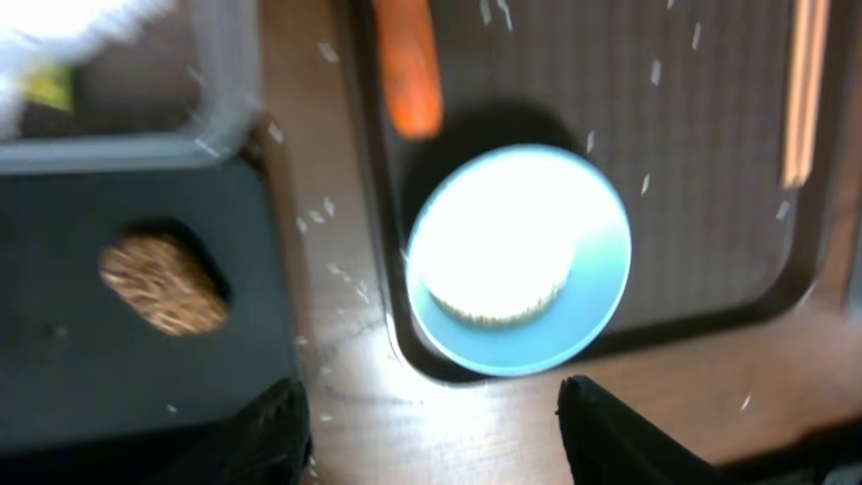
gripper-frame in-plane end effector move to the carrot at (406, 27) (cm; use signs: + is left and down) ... +1.3, -7.3
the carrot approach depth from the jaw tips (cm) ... 16.2
